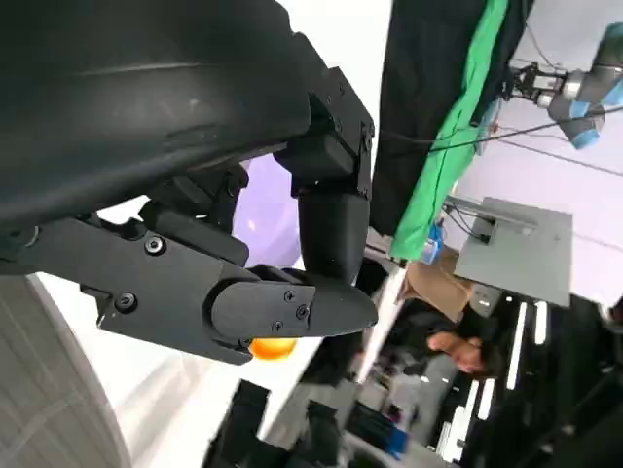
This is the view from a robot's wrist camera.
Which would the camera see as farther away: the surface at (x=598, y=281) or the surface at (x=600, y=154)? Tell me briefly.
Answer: The surface at (x=598, y=281), by depth.
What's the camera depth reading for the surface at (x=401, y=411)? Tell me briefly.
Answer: Close to 5.99 m.
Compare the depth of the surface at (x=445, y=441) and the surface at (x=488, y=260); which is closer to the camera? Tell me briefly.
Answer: That would be the surface at (x=488, y=260).
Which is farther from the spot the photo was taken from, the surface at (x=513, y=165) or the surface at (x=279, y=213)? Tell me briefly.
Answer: Probably the surface at (x=513, y=165).
